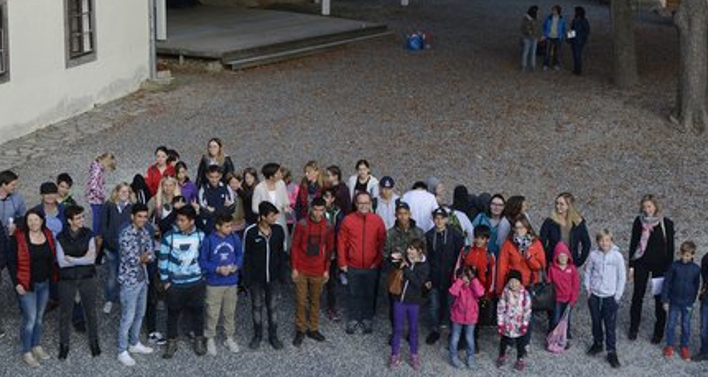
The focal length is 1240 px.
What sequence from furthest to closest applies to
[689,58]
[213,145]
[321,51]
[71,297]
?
1. [321,51]
2. [689,58]
3. [213,145]
4. [71,297]

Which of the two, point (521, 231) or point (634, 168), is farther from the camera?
point (634, 168)

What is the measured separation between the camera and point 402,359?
485 inches

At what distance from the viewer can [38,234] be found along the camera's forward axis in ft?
38.5

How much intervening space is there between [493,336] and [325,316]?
1819 mm

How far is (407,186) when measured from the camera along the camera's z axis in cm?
1813

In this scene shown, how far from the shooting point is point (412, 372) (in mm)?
12053

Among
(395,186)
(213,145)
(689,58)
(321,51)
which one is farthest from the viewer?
(321,51)

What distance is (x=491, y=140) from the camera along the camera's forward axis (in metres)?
20.7

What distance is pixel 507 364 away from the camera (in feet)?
40.3

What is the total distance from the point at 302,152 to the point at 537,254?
26.8ft

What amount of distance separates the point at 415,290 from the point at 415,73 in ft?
47.4

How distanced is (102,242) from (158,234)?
573 mm

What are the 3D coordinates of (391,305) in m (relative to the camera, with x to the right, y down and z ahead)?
(0.38, 1.18, 12.58)

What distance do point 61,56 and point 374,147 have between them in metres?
5.89

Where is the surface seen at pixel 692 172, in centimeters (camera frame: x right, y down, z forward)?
(520, -25, 1907)

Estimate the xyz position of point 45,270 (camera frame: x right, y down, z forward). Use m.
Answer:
(-2.92, 0.78, 11.74)

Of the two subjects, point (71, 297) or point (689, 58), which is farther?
point (689, 58)

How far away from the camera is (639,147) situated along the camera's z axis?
2037cm

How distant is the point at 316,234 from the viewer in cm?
1239

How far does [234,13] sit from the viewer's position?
3238 centimetres

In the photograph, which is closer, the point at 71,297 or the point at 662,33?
the point at 71,297

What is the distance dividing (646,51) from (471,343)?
18.2 meters
